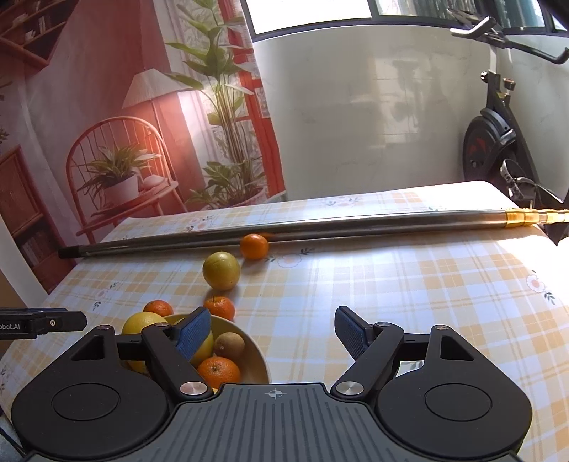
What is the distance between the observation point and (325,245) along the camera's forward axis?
1.172ft

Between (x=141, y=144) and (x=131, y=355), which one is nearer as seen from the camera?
(x=131, y=355)

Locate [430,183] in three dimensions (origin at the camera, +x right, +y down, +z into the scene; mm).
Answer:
(903, -374, 1294)

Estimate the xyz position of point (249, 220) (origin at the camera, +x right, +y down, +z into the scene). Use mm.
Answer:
(-42, -50, 473)

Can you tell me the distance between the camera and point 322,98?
1171 mm

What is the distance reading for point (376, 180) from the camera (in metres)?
1.375

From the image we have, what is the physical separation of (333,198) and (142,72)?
0.853 m

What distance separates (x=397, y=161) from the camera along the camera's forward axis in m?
1.282

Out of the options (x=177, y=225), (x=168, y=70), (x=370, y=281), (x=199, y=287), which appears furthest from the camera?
(x=168, y=70)

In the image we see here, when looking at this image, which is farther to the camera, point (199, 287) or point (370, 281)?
point (199, 287)

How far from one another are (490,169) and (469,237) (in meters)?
0.849

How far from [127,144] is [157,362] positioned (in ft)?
3.292

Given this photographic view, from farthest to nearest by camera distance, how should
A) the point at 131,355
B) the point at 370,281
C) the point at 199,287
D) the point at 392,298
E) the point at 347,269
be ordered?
the point at 199,287 → the point at 347,269 → the point at 370,281 → the point at 392,298 → the point at 131,355

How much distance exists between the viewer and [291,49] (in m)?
1.042

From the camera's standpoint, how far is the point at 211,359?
20.3 cm

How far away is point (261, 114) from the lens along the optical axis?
1.074 metres

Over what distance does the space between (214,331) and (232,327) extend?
0.024 m

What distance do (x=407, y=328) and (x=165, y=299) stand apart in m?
0.298

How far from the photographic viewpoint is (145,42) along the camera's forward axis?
68.0 centimetres

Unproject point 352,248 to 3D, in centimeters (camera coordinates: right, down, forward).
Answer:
(10.4, 0.0, 33.7)

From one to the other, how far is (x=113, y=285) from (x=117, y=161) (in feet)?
2.155

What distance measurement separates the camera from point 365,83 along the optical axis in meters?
1.079

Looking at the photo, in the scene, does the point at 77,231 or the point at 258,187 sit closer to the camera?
the point at 77,231
